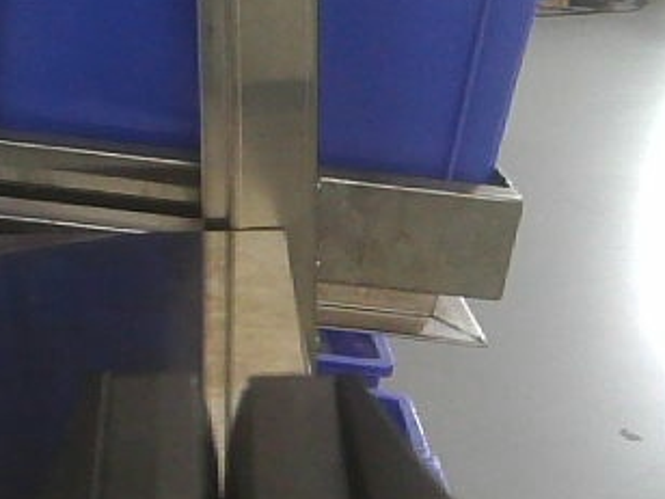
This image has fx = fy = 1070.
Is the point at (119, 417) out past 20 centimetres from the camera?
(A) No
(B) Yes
(A)

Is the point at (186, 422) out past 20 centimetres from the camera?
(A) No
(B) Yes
(A)

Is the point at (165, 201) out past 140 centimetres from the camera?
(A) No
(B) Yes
(A)

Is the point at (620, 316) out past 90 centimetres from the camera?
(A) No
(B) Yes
(B)

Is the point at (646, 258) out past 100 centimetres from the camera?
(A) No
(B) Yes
(B)

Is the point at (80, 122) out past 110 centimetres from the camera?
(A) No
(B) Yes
(A)

